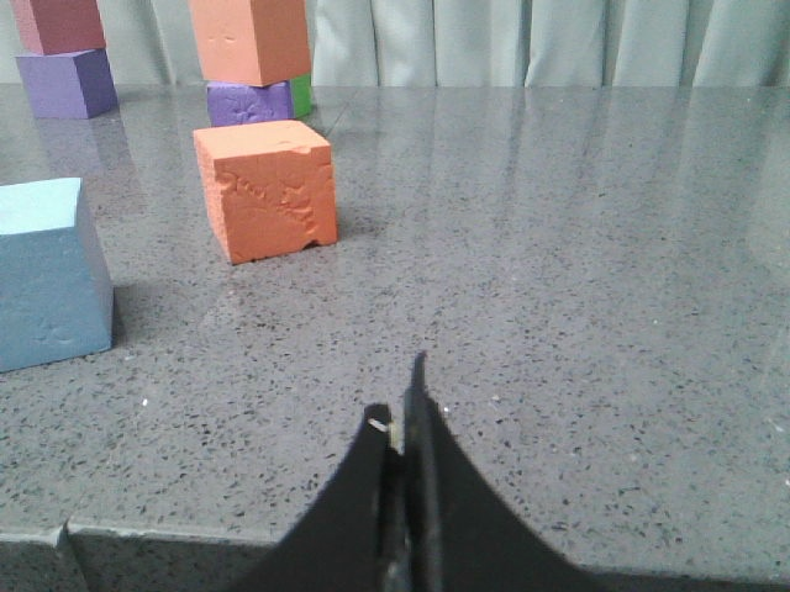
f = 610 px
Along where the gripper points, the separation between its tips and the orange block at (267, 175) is 22 centimetres.
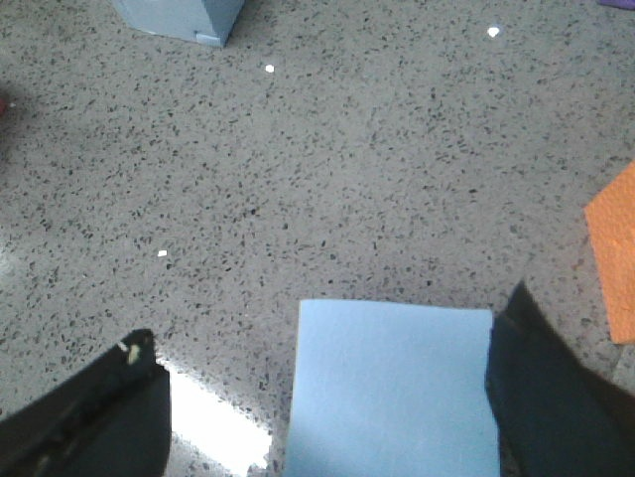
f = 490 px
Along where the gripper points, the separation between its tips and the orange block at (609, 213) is 9 centimetres.
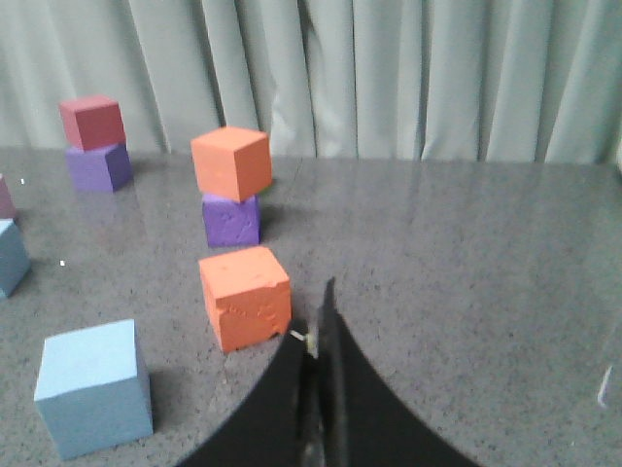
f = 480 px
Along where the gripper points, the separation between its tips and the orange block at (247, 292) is 24 centimetres.
